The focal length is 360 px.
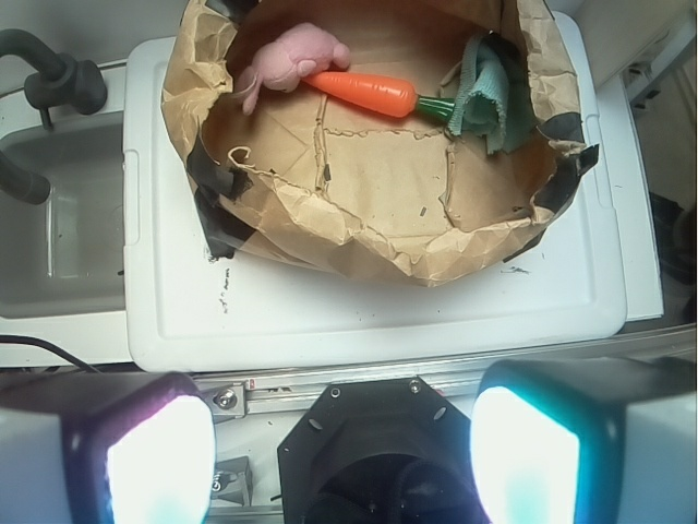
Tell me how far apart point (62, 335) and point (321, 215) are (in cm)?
27.1

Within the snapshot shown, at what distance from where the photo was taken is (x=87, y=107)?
12.19 inches

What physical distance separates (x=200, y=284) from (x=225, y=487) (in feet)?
0.529

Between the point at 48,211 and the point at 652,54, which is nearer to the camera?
the point at 652,54

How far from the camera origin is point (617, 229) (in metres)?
0.289

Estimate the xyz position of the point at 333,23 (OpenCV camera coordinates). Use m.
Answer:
(0.001, -0.199, 0.285)

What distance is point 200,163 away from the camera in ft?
0.577

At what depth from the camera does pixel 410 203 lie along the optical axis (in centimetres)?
29.4

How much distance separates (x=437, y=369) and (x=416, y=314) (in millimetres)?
46

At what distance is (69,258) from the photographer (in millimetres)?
313

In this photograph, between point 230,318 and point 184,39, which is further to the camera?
point 230,318

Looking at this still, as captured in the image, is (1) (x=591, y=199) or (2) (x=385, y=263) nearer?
(2) (x=385, y=263)

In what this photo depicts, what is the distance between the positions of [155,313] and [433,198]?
0.245 metres

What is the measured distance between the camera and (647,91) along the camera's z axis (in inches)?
11.70

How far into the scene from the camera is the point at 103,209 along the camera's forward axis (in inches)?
12.36

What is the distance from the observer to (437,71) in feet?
0.977

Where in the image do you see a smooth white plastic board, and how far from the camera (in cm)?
[360,317], 28.5 cm

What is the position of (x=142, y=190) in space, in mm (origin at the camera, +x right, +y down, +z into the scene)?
(-158, -64, 294)
